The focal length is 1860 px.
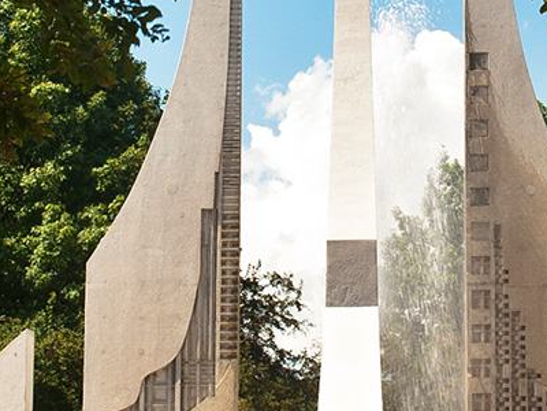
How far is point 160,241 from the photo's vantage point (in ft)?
76.2

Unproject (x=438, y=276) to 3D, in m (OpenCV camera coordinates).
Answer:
(2.10, 0.89, 23.48)

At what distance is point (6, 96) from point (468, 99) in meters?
9.84

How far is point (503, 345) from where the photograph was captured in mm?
22267

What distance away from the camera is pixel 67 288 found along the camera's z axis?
120 ft

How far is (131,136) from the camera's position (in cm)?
4220

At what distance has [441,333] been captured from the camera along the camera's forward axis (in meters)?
23.2

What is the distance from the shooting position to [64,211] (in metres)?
38.3

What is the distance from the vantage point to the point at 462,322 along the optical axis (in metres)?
22.5

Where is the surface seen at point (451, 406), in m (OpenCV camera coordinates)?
(2.20, 2.45, 22.74)

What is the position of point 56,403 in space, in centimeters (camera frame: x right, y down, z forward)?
(-407, 374, 3576)

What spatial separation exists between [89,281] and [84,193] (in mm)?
16614

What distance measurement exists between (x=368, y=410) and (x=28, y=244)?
17.9 meters

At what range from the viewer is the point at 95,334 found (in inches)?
918

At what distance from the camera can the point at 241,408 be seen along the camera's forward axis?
32.1 meters
